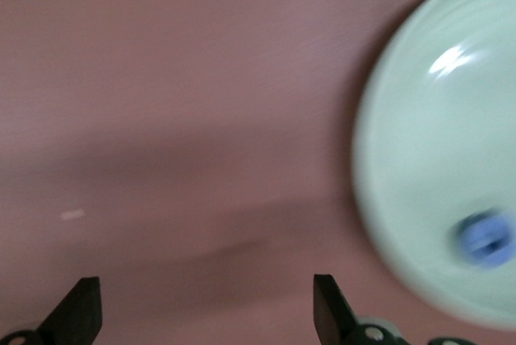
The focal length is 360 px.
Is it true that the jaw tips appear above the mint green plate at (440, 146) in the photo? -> no
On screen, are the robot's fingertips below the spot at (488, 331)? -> no
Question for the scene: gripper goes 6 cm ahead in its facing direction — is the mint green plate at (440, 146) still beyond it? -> no
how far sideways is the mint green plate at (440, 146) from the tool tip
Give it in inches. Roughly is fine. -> 5 to the right
